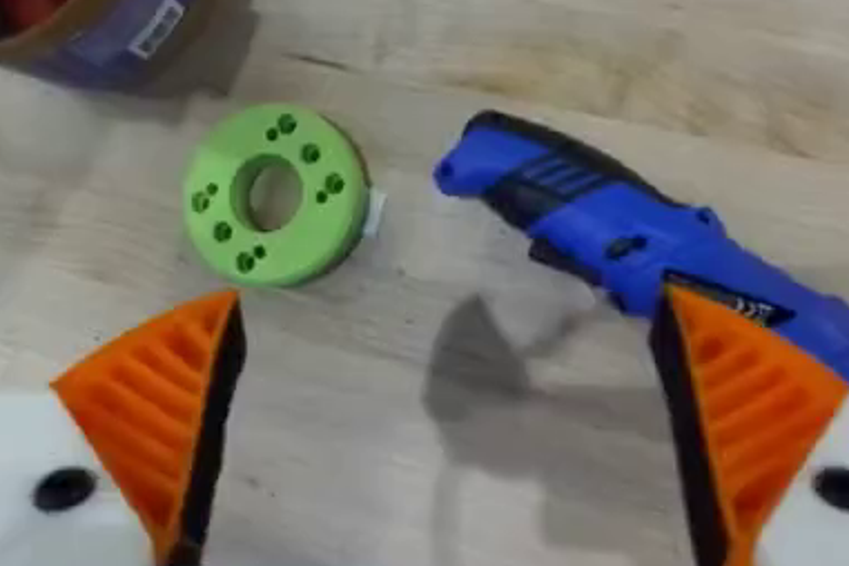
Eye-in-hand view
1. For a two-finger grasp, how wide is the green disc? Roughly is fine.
92 mm.
